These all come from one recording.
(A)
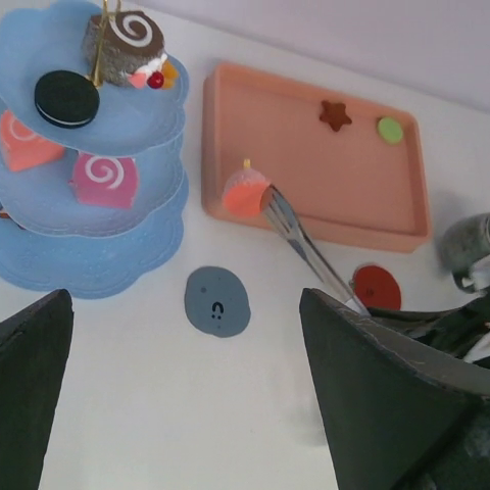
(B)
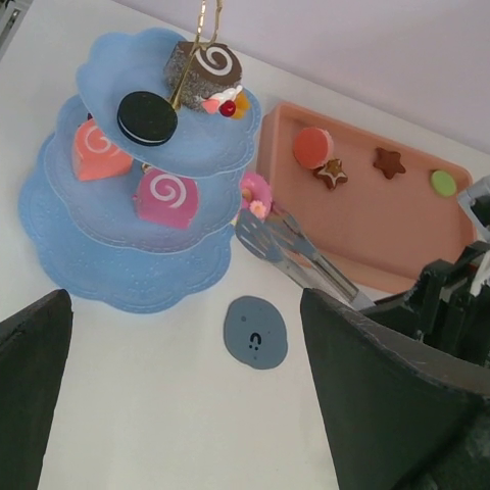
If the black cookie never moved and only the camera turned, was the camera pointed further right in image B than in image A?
no
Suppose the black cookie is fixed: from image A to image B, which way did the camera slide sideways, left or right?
left
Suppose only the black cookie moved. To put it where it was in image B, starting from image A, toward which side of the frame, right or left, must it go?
right
